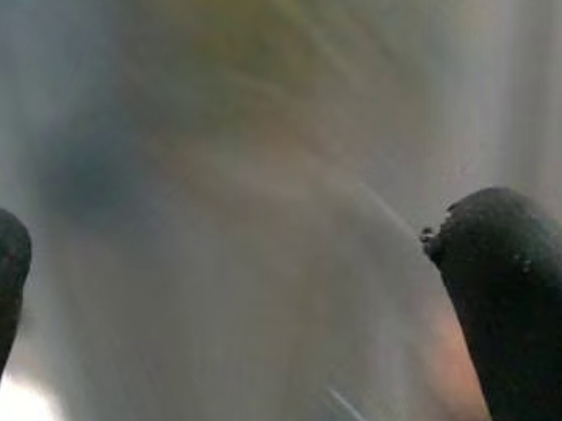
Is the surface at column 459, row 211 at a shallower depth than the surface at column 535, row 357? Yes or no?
No.

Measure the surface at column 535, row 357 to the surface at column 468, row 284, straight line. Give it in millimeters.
17

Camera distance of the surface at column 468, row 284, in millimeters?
97

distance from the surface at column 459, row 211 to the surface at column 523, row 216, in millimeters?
21

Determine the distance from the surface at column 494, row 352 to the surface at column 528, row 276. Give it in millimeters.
13

